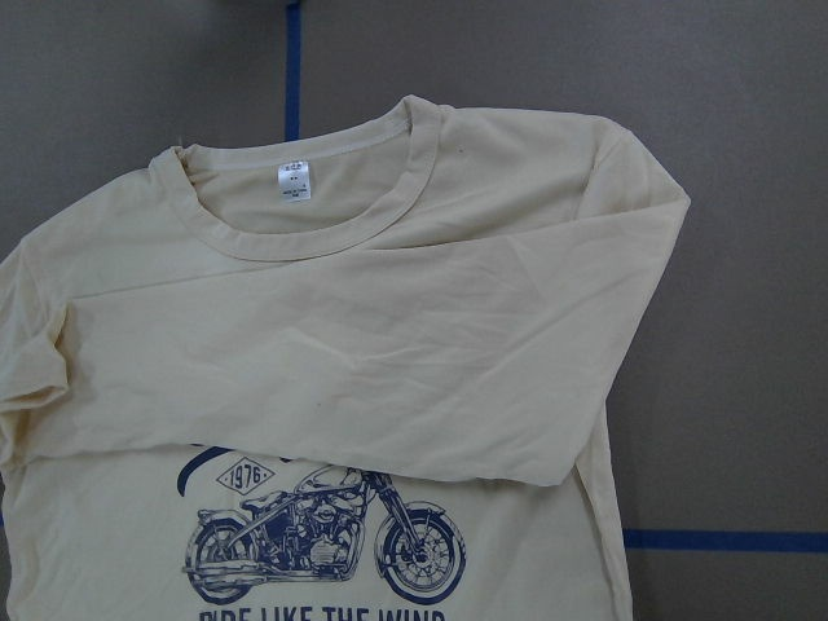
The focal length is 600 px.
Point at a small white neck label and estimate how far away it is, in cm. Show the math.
Location: (294, 174)
Opposite edges: (294, 161), (294, 199)
Apparent span = 199 - 161 = 38 px
Actual span: about 2.6 cm
Distance = focal length * actual span / apparent span = 600 * 2.6 / 38 = 41.1 cm
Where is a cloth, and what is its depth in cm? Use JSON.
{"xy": [315, 401], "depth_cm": 36.2}
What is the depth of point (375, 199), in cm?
37.8
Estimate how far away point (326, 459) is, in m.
0.355
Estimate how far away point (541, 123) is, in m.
0.356
